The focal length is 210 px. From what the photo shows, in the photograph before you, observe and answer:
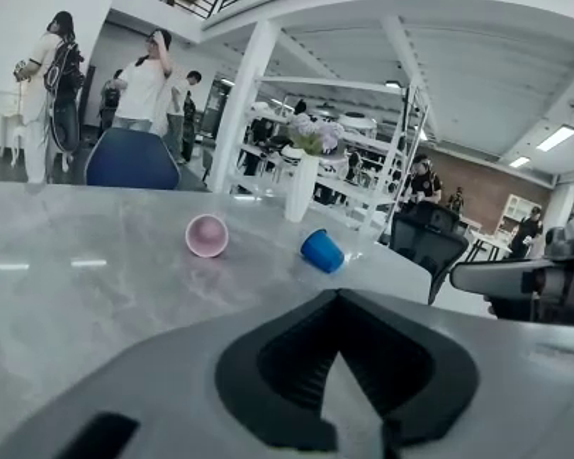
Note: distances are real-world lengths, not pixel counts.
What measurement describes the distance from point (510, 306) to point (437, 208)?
3.840 feet

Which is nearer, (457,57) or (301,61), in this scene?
(457,57)

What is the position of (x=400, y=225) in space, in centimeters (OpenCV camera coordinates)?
(74.6, -0.4, 129.9)

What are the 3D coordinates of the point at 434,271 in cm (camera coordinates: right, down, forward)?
(98.8, 33.0, 126.7)

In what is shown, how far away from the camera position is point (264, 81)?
7.268 ft

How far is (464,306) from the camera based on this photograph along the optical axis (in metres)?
2.104

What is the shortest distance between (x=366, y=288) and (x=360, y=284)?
1.6 cm

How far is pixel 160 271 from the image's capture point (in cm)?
32.4

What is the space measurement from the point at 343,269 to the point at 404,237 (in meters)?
1.064

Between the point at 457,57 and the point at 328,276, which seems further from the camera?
the point at 457,57

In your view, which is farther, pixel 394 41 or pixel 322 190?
pixel 322 190

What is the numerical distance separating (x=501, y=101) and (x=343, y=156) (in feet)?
8.944

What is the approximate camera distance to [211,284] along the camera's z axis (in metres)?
0.336

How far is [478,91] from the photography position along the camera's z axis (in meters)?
1.868

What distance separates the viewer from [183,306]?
28.2cm

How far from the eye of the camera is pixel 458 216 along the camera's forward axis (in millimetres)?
1089

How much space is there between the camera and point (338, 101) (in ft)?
7.056

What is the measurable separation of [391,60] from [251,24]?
2.120m

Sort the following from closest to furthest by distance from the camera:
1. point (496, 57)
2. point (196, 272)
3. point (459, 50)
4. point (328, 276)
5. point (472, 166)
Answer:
point (196, 272) < point (328, 276) < point (496, 57) < point (459, 50) < point (472, 166)

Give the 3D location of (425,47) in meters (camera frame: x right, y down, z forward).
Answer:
(1.589, -2.153, 1.607)

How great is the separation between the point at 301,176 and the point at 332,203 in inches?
130.30

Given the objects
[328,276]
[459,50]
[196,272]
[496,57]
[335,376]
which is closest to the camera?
[335,376]

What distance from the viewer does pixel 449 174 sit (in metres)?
3.874
